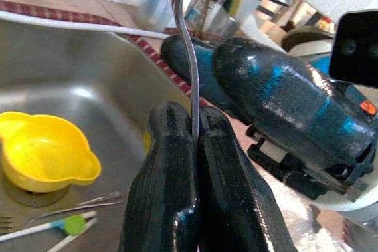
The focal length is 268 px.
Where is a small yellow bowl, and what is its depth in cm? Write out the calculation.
Pixel: (44, 158)
Endpoints: (40, 114), (55, 191)
Span in the image = √((55 - 40)² + (191 - 114)²) = 78 px
Physical span ≈ 10.8 cm
Distance from the camera = focal length × physical span / span in the image = 268 × 10.8 / 78 = 37.1 cm
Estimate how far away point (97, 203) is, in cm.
38.7
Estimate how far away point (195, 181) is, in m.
0.065
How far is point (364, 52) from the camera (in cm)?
14.4
